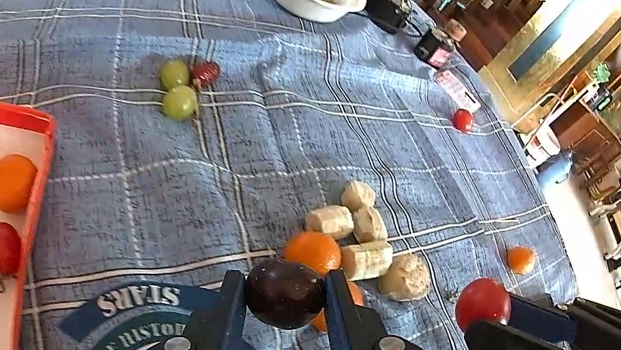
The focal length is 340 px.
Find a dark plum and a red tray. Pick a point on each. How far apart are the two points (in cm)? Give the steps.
Dark plum: pixel (285, 294), depth ≈ 10.8 cm
Red tray: pixel (38, 181), depth ≈ 15.9 cm
Gap across the image ≈ 14.4 cm
Depth gap = 15.9 − 10.8 = 5.1 cm
Straight-line distance = √(gap across the image² + depth gap²) = √(14.4² + 5.1²) = 15.3 cm
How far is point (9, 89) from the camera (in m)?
0.206
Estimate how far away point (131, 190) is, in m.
0.213
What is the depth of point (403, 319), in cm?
24.2
